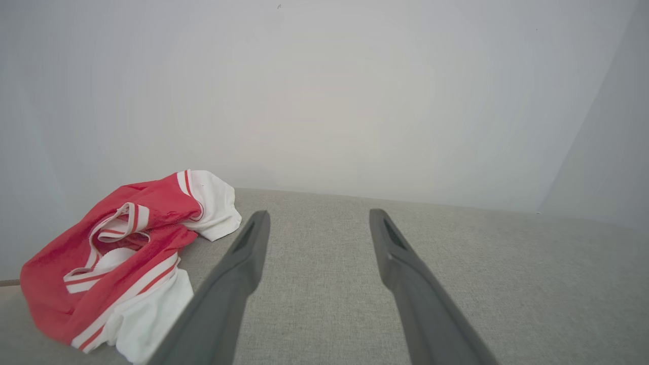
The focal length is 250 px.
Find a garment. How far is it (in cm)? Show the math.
Location: (137, 243)
Opposite edges: (66, 343), (183, 170)
Size in pixels = √((183 - 66)² + (343 - 170)²) = 209 px
Real size ≈ 21.9 cm
Distance from the camera = focal length · real size / size in pixels = 250 · 21.9 / 209 = 26.2 cm
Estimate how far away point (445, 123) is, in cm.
58.8
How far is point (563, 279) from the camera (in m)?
0.267
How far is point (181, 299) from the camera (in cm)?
23.2
